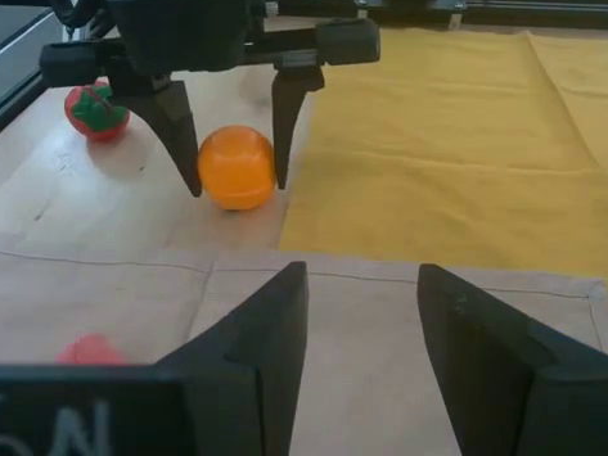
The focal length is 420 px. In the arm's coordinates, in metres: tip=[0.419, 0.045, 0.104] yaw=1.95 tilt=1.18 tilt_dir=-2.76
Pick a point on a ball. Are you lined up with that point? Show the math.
Ball: at (237, 172)
Where the gripper would land if it went straight down: (343, 447)
Error right in the picture ≈ -0.060 m
Error up in the picture ≈ 0.139 m
Picture right, in the arm's axes = (cos(yaw), sin(yaw)) = (cos(1.95), sin(1.95)) = (-0.370, 0.929)
Picture up, in the arm's axes = (-sin(yaw), cos(yaw)) = (-0.929, -0.370)
Move = error right * picture right + error up * picture up = -0.060 * (-0.370, 0.929) + 0.139 * (-0.929, -0.370) = (-0.107, -0.107) m
Goal = tip + move = (0.419, 0.045) + (-0.107, -0.107) = (0.312, -0.062) m
Length of the move = sqrt((-0.107)^2 + (-0.107)^2) = 0.151 m
Lined up (within 0.02 m)? 0.151 >= 0.02, so no
